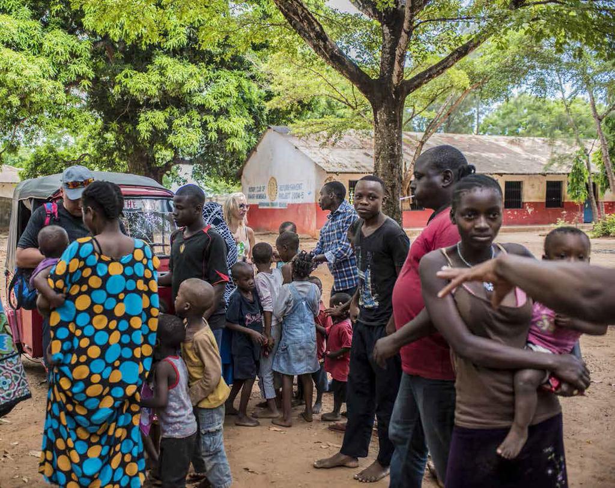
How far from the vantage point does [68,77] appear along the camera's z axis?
1677cm

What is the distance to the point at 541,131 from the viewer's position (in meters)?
42.5

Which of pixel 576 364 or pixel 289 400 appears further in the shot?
pixel 289 400

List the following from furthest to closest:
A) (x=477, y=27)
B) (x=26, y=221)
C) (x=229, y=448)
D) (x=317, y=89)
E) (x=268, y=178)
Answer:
1. (x=268, y=178)
2. (x=317, y=89)
3. (x=477, y=27)
4. (x=26, y=221)
5. (x=229, y=448)

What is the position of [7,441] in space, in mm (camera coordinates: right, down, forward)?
(-2319, 1527, 4449)

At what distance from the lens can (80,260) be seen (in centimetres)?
274

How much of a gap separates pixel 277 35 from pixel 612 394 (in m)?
8.19

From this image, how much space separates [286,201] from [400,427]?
2179 cm

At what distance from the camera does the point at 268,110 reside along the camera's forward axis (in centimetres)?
2045

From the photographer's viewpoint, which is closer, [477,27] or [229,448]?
[229,448]

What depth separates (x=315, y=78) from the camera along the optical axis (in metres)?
16.5

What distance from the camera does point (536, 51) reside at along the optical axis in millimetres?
18609

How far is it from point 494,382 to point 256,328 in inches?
117

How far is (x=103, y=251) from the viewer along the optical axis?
2811mm

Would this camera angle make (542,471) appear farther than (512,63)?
No

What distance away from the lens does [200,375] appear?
3.41m

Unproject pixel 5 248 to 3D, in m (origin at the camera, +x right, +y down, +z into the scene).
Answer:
(-10.36, 0.16, 19.72)

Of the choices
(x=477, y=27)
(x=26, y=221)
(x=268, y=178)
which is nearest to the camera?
(x=26, y=221)

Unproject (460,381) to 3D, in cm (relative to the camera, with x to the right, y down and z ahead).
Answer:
(56, 50, 210)

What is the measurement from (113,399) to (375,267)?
66.7 inches

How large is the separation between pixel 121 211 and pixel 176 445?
1.31 m

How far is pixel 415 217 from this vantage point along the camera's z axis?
25.2 metres

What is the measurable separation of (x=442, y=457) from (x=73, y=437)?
178 centimetres
